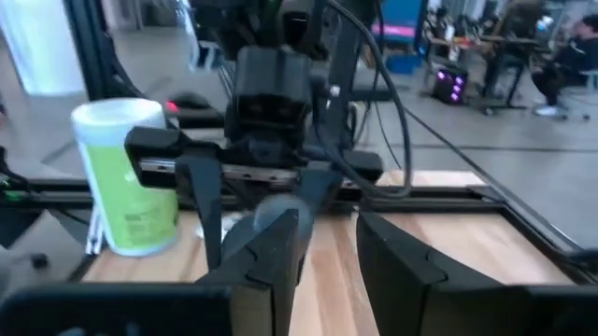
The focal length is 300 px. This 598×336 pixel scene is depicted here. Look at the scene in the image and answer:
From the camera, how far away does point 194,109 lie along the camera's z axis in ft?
2.861

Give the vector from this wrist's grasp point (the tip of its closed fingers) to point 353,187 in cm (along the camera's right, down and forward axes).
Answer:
(3.5, -0.3, 14.8)

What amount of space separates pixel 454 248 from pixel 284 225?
523 millimetres

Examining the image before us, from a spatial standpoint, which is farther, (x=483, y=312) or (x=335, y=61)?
(x=335, y=61)

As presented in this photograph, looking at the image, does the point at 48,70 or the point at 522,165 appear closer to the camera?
the point at 522,165

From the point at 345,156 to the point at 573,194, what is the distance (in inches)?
127.75

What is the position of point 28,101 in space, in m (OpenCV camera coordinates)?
(-3.251, -0.819, 3.609)

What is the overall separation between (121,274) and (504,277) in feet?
1.871

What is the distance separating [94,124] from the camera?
0.357 m

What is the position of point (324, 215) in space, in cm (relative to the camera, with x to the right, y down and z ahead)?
(4.8, 8.7, 58.0)

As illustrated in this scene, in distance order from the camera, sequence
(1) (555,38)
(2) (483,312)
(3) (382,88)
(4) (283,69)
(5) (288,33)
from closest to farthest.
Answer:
(2) (483,312)
(4) (283,69)
(5) (288,33)
(3) (382,88)
(1) (555,38)

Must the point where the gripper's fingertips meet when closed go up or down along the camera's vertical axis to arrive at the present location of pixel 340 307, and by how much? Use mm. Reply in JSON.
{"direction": "down", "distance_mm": 165}

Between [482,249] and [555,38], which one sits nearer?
[482,249]

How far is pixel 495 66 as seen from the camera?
451.5cm

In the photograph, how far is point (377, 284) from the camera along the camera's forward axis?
3.30 inches

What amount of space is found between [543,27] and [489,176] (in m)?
2.932

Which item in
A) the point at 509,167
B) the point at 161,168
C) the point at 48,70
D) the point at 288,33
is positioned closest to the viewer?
the point at 161,168

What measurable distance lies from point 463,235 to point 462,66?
5.184 m

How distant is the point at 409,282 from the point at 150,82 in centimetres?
393.3

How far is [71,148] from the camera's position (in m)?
2.635

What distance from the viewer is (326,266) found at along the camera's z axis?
464 mm

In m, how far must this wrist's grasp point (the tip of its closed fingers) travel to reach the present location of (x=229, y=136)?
0.133

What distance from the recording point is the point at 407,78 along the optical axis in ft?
17.601

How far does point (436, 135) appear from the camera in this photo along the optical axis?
351.6 cm

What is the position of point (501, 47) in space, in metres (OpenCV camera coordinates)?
(2.868, -1.740, 4.272)

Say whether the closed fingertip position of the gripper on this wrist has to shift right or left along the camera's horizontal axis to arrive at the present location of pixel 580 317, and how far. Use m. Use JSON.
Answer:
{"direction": "right", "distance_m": 0.023}

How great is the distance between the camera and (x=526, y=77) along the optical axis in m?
4.633
